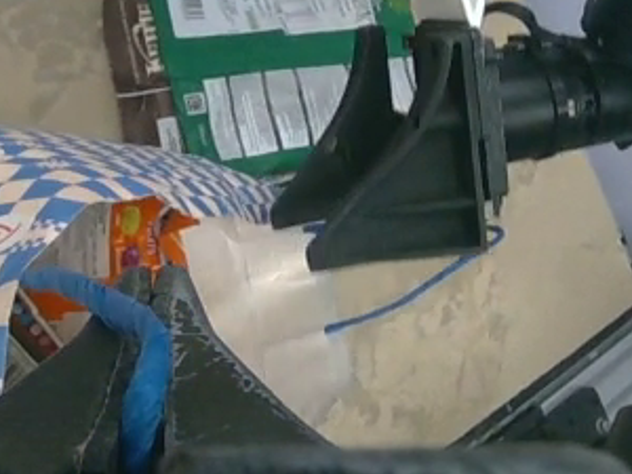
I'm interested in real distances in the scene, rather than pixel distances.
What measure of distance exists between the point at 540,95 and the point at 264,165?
9.47 inches

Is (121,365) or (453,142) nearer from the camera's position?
(121,365)

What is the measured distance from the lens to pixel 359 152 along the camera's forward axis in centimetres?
44.6

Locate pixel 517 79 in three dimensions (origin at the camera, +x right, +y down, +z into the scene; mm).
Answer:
(96, -76, 404)

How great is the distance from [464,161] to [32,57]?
1.071 feet

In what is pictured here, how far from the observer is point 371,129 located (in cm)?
44.7

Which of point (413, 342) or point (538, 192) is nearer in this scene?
point (413, 342)

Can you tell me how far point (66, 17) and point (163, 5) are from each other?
0.07 m

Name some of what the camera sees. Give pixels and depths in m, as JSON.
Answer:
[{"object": "brown packet", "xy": [133, 36], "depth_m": 0.573}]

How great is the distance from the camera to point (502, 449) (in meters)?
0.04

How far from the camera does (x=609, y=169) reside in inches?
37.11

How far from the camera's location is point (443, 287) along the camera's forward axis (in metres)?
0.76

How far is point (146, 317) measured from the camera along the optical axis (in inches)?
4.43

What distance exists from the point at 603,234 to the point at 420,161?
601mm

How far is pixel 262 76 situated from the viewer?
1.983 ft

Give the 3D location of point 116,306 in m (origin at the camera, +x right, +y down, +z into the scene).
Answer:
(-0.028, 0.010, 0.116)

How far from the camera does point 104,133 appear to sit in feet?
1.88

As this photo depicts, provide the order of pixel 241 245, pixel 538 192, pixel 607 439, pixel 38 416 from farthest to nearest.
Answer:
pixel 538 192 > pixel 607 439 > pixel 241 245 > pixel 38 416
